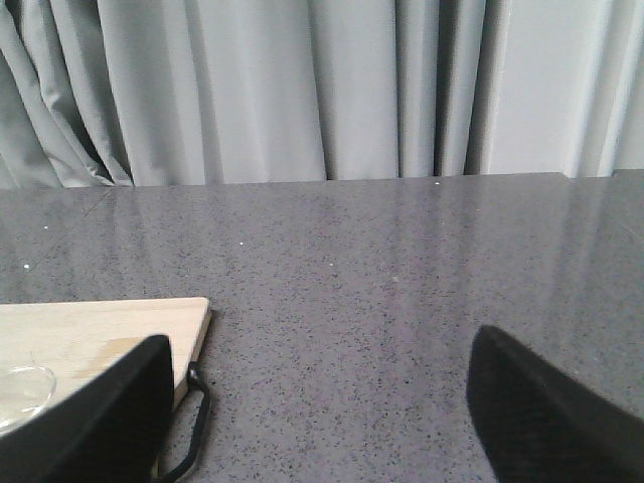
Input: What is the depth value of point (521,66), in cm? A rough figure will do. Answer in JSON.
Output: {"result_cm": 67}
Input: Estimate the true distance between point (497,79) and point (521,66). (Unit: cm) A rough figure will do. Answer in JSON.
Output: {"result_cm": 3}
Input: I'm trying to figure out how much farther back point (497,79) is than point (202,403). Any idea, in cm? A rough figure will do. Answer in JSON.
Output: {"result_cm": 33}
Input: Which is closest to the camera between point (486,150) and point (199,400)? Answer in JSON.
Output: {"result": "point (199,400)"}
